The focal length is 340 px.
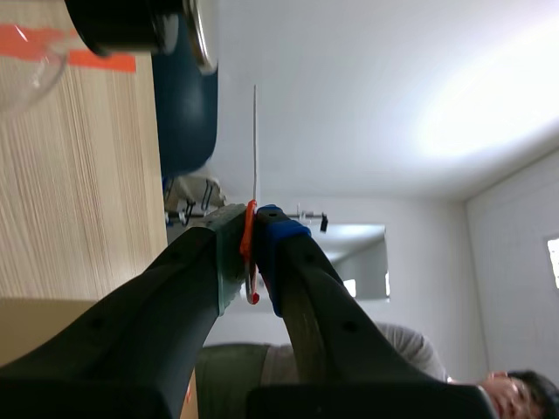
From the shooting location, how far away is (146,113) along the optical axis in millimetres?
461

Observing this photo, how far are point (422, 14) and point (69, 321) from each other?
1172 mm

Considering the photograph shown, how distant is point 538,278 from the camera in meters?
1.85

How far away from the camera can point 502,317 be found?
2.11 metres

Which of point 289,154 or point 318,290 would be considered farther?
point 289,154

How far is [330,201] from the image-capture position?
2547mm

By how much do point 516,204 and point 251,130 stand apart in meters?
1.63

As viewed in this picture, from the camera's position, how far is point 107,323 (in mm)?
63

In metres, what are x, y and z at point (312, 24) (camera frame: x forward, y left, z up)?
(1.055, -0.086, 0.571)

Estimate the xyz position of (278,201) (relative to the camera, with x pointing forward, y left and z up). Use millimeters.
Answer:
(2543, 49, 45)

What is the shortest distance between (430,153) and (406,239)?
826mm

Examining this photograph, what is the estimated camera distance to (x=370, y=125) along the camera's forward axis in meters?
1.60

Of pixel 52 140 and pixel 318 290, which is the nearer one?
pixel 318 290

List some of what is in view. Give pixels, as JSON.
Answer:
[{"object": "paddle", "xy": [255, 140]}]

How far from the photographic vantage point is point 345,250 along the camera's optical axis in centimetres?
276.9

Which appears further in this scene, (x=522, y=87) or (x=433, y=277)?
(x=433, y=277)

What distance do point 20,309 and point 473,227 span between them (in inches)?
105.91

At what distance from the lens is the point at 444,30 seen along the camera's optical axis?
3.488 ft
